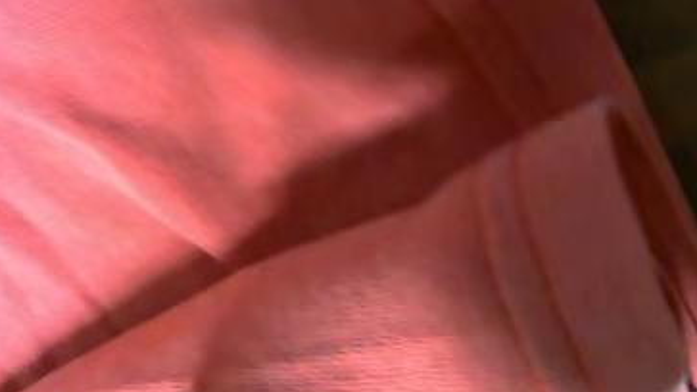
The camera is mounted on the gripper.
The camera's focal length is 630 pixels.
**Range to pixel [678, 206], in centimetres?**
Approx. 8.0 centimetres

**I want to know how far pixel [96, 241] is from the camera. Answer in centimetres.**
Approx. 13.7 centimetres

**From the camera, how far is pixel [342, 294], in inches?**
Approx. 3.8 inches

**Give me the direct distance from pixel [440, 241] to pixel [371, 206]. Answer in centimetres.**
Approx. 2.3 centimetres

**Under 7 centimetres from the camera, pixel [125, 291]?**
No

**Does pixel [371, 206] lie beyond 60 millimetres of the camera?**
Yes

